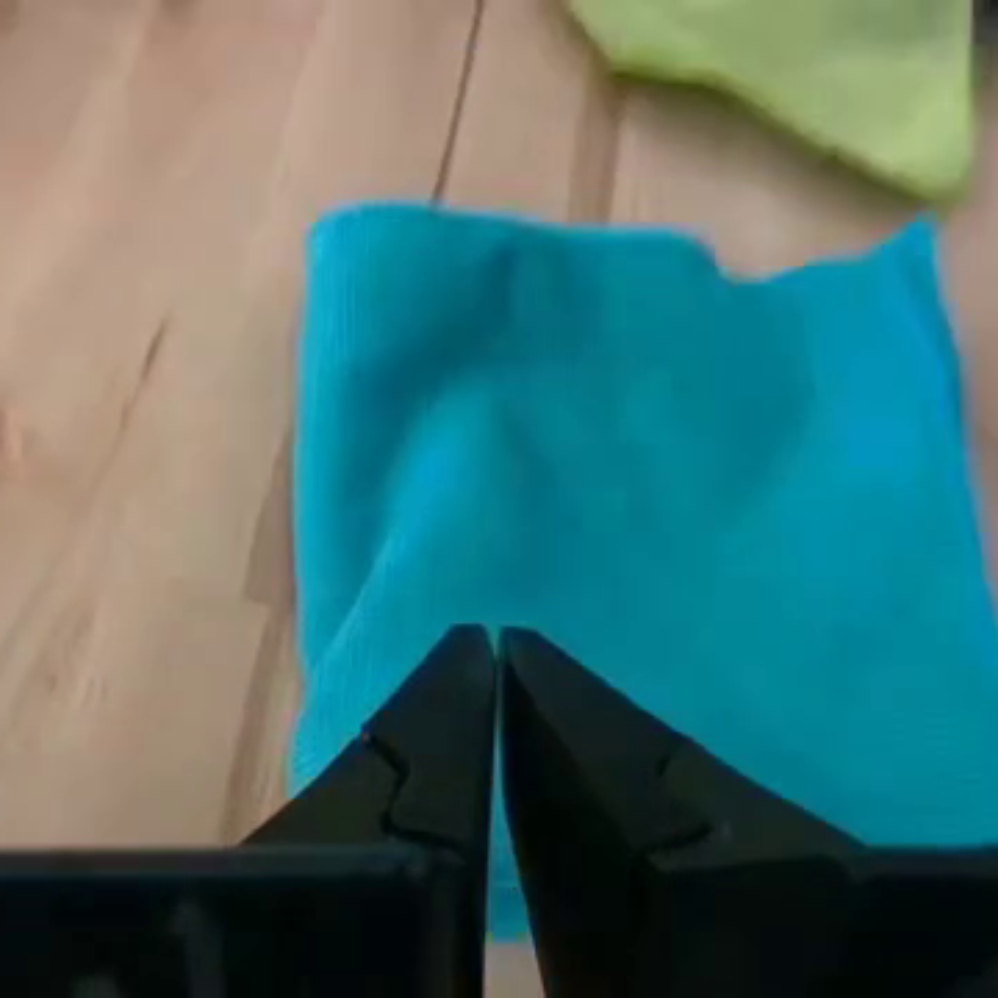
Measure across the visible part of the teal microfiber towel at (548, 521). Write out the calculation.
Physical span ≈ 14.3 cm
Opposite edges: (296, 513), (977, 535)
Apparent span = √((977 − 296)² + (535 − 513)²) = 681 px
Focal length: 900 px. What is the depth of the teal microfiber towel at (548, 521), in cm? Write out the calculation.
Depth = focal length × physical span / apparent span = 900 × 14.3 / 681 = 18.9 cm
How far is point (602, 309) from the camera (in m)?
0.201
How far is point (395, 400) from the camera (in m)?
0.190
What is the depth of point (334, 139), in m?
0.231
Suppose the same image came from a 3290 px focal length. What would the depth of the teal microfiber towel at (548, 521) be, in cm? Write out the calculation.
Depth = focal length × physical span / apparent span = 3290 × 14.3 / 681 = 69.1 cm
